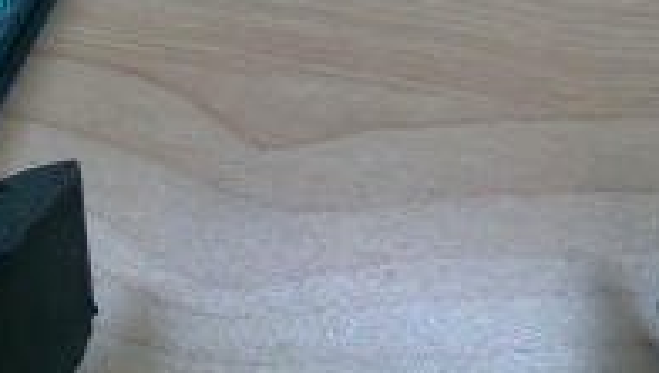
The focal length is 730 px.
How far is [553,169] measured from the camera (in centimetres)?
12.7

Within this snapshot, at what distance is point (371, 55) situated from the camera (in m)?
0.138

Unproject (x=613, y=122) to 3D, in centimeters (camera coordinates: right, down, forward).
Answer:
(5.0, -1.1, 13.1)

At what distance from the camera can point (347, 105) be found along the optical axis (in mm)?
133

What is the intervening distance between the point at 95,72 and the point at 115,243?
0.118 ft

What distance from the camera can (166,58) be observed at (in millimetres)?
138

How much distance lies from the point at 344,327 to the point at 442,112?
0.043 metres

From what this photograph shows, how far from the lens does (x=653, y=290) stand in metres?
0.117

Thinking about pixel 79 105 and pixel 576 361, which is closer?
pixel 576 361

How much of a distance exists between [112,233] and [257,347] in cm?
3.2

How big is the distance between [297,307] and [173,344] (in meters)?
0.020

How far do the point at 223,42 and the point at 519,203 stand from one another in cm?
6.3

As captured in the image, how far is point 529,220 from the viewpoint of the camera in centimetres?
12.3

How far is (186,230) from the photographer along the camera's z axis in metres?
0.123

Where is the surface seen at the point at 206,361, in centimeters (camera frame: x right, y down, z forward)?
(-1.9, 2.7, 11.4)

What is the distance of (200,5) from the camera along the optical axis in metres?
0.144

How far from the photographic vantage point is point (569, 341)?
114 mm

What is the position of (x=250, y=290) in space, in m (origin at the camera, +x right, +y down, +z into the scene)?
(-0.013, 0.017, 0.118)

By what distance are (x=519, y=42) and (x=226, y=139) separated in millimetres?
59
